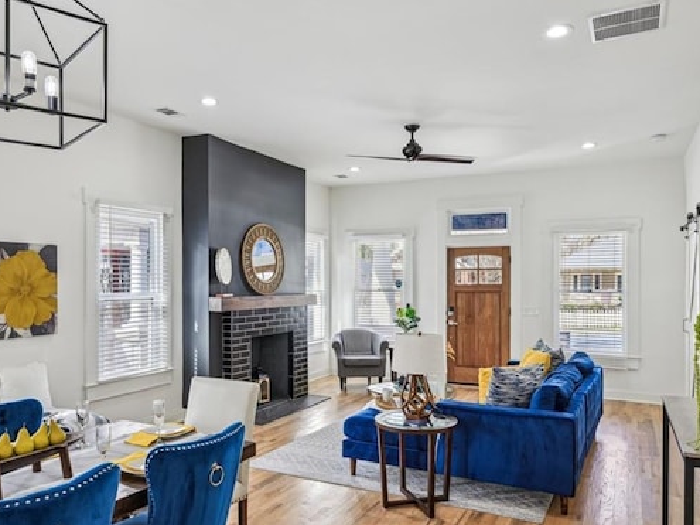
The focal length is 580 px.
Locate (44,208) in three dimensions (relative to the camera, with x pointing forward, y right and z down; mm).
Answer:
(4522, -2435, -428)

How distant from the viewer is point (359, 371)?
7.65 meters

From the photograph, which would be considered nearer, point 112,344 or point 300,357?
point 112,344

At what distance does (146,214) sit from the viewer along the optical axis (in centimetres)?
552

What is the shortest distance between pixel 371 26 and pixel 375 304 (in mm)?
5856

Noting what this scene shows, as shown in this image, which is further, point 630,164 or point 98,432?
point 630,164

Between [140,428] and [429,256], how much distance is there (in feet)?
19.7

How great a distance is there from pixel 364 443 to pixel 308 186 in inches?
198

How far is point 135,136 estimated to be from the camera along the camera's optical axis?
5390 mm

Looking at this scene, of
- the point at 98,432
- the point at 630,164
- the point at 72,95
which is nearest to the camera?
the point at 98,432

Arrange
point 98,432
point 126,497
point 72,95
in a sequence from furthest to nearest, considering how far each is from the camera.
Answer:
point 72,95
point 98,432
point 126,497

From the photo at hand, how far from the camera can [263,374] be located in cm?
690

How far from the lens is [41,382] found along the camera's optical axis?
13.9 ft

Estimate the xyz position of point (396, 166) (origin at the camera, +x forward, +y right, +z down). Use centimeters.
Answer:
(743, 59, -122)

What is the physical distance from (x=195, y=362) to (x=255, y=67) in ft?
10.3

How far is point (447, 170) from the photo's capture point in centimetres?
781

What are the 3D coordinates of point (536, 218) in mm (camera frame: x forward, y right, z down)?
(7835, 2464, -580)

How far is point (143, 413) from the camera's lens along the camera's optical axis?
5.45 metres

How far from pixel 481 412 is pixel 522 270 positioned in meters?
4.32

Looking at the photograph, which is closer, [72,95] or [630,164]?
[72,95]

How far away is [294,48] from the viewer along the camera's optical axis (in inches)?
145

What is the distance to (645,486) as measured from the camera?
14.0 ft

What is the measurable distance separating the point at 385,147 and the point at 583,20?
129 inches
